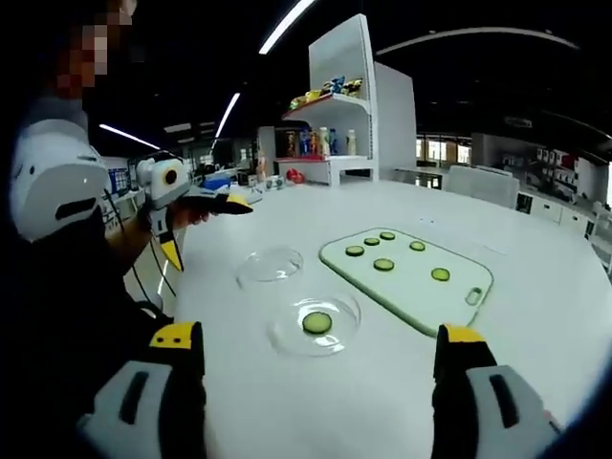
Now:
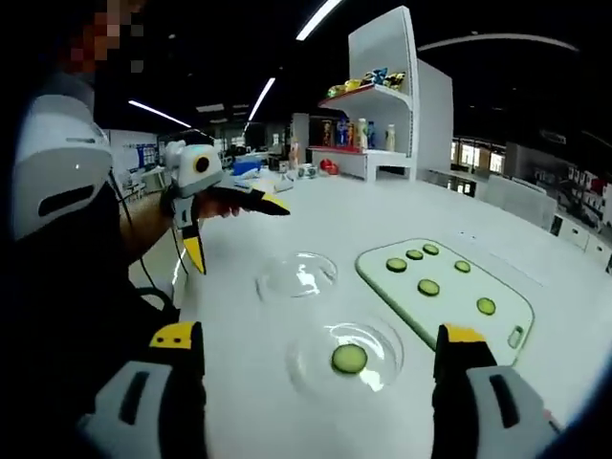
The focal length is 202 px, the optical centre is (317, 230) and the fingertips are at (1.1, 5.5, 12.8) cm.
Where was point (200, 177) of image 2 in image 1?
[170, 188]
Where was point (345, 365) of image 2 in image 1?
[314, 328]
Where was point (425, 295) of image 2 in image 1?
[380, 271]
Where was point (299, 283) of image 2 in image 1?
[270, 272]
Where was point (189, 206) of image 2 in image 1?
[164, 216]
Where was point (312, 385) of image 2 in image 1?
[288, 346]
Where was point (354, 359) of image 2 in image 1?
[320, 322]
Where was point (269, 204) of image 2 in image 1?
[233, 204]
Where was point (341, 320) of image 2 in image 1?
[308, 296]
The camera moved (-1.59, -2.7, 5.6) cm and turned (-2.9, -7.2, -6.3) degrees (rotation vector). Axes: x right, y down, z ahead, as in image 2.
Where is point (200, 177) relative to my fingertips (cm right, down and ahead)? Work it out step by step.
In image 1: (170, 188)
Lens distortion: too large to triangulate
Depth ≈ 24.9 cm
Right of the camera ≈ -16.9 cm
Down from the camera ≈ -7.7 cm
Offset = (right, down, depth) − fingertips = (-16.9, -7.7, 24.9) − (1.1, 5.5, 12.8) = (-18.0, -13.2, 12.1) cm
Would closing now pinch that exact spot? no
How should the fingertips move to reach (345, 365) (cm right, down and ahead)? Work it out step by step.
In image 1: (314, 328)
Lens distortion: too large to triangulate
Depth ≈ 15.1 cm
Right of the camera ≈ 2.6 cm
Down from the camera ≈ 12.2 cm
Offset = (right, down, depth) − fingertips = (2.6, 12.2, 15.1) − (1.1, 5.5, 12.8) = (1.5, 6.7, 2.3) cm
Would closing now pinch that exact spot? no
